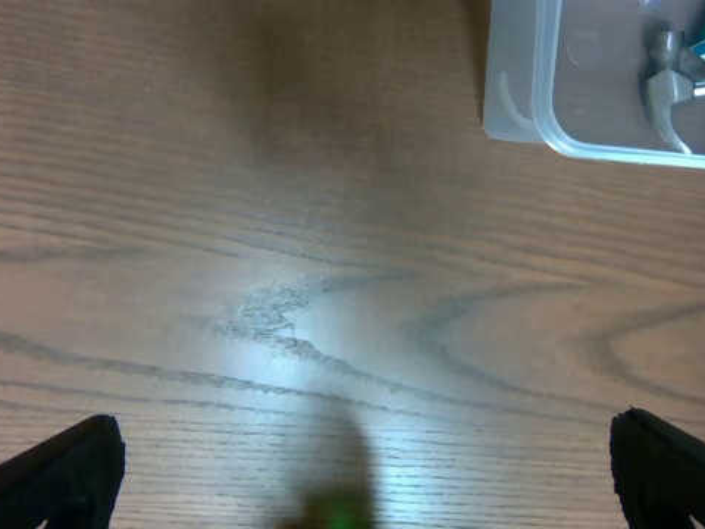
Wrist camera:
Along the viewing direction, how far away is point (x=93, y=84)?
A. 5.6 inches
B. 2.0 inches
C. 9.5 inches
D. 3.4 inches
C.
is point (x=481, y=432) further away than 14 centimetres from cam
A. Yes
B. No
A.
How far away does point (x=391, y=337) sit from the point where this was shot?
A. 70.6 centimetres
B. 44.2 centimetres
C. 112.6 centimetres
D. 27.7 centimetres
D.
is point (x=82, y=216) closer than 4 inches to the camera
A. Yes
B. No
B.
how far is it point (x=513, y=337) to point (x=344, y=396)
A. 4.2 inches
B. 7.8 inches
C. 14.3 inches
A.
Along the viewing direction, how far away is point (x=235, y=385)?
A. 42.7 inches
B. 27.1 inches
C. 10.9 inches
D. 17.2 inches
C.
